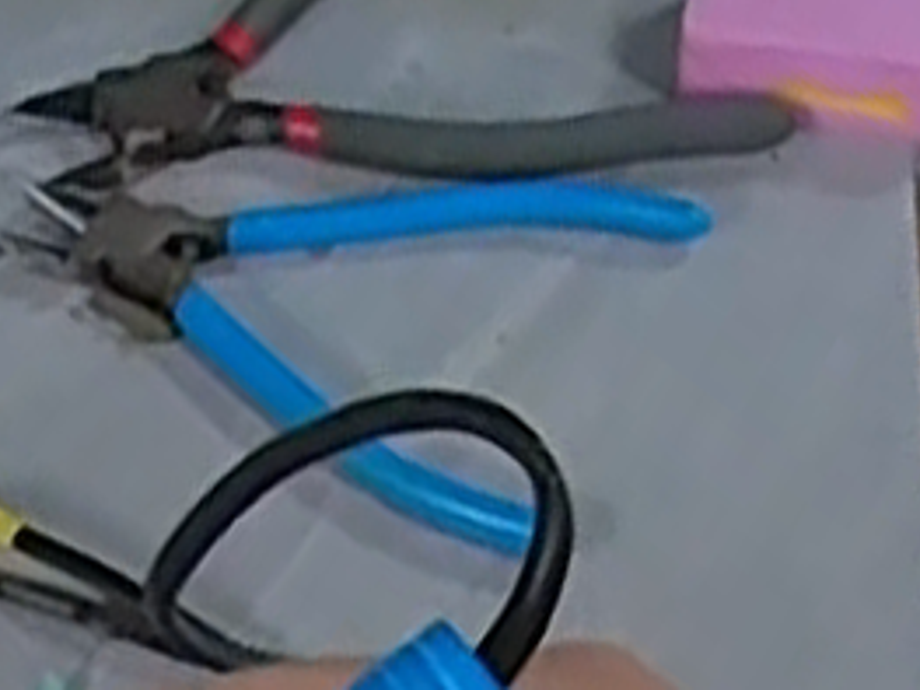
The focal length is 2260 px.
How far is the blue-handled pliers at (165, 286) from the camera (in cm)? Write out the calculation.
Edge pixels: (43, 215), (713, 215)
True size across the view: about 14.9 cm
Apparent size = 713 - 43 = 670 px
Distance = focal length * true size / apparent size = 2260 * 14.9 / 670 = 50.3 cm
